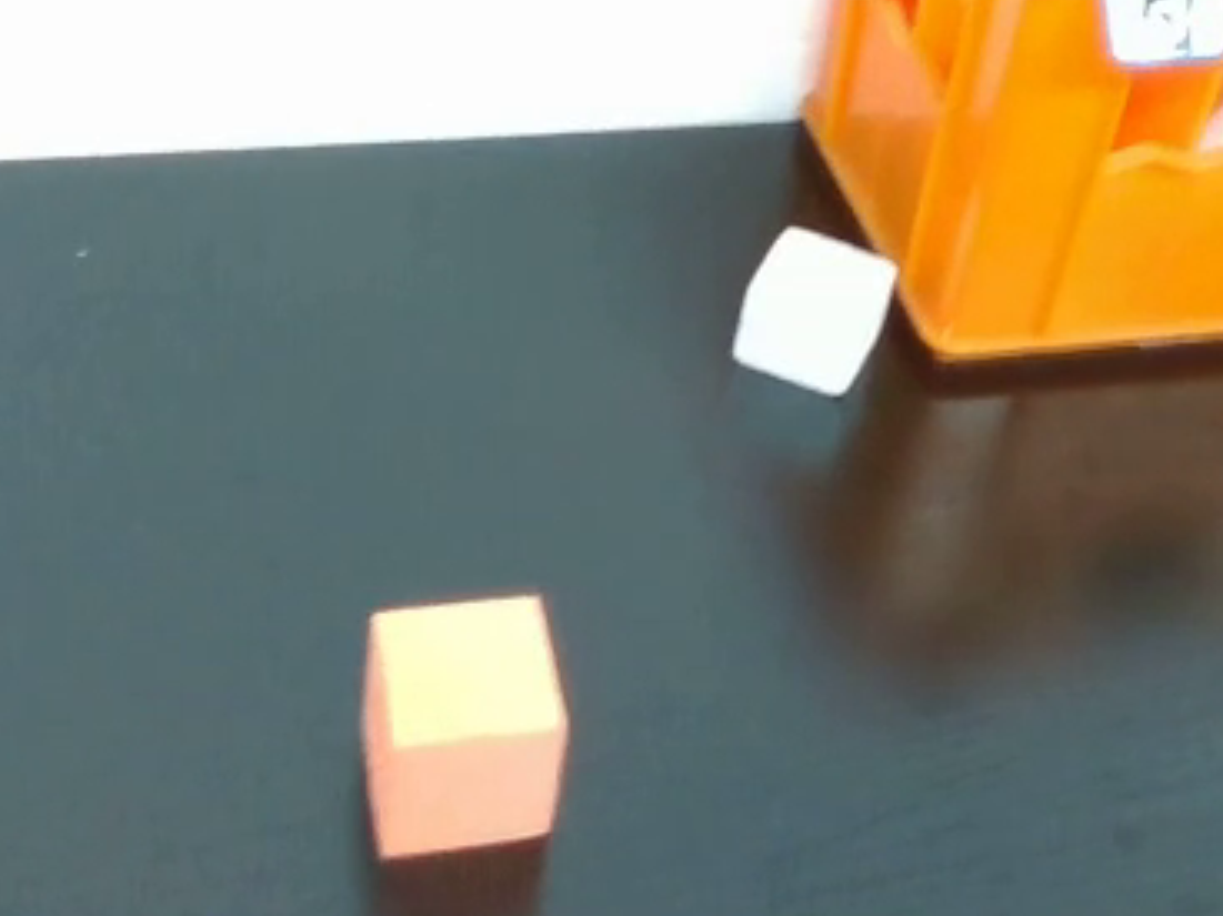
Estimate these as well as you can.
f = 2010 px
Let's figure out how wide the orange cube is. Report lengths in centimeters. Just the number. 4.2
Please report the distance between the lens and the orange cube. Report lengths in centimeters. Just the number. 42.7
